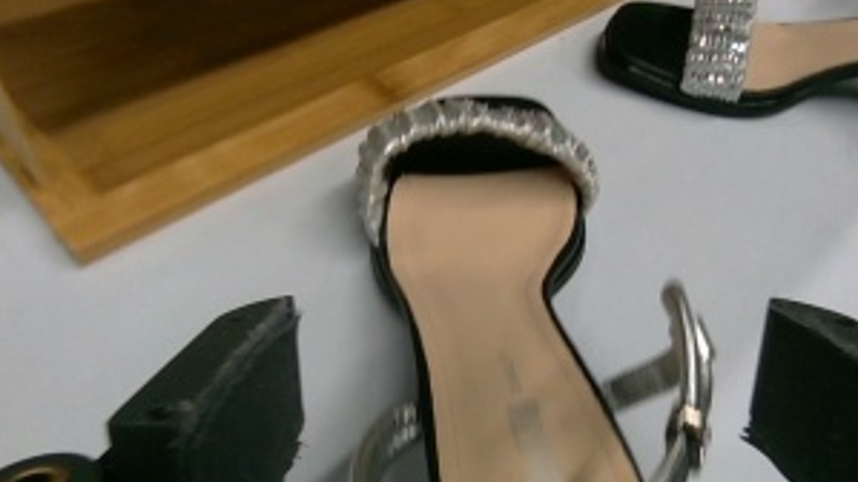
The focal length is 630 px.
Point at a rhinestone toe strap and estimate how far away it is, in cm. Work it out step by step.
Location: (724, 10)
Opposite edges: (691, 22), (751, 33)
Size in pixels = √((751 − 691)² + (33 − 22)²) = 61 px
Actual size ≈ 3.0 cm
Depth = focal length × actual size / size in pixels = 630 × 3.0 / 61 = 31.0 cm
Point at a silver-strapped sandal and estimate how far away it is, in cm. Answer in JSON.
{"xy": [520, 403], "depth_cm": 17.4}
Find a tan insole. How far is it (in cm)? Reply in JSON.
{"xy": [538, 480], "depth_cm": 15.7}
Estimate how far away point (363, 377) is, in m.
0.222
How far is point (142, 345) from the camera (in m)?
0.217
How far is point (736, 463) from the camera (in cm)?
21.9
